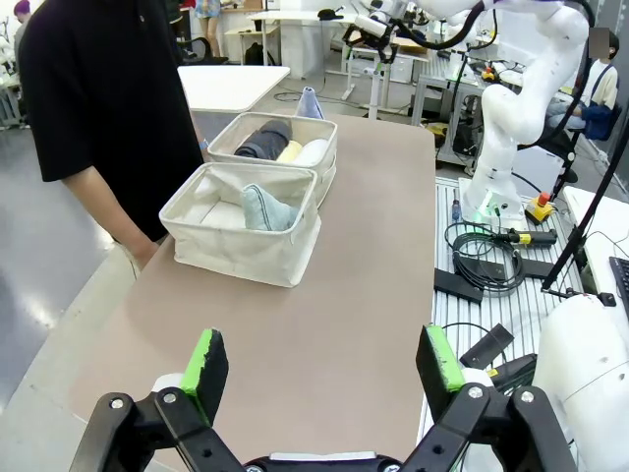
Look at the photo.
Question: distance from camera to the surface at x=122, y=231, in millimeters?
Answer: 725 millimeters

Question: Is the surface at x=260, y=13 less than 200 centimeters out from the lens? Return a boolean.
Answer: false

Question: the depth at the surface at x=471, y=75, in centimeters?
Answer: 240.4 centimeters

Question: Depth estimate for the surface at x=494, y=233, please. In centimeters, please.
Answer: 99.5 centimeters

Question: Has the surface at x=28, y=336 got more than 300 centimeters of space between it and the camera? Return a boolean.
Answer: false

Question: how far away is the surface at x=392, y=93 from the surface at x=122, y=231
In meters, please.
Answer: 3.854 meters

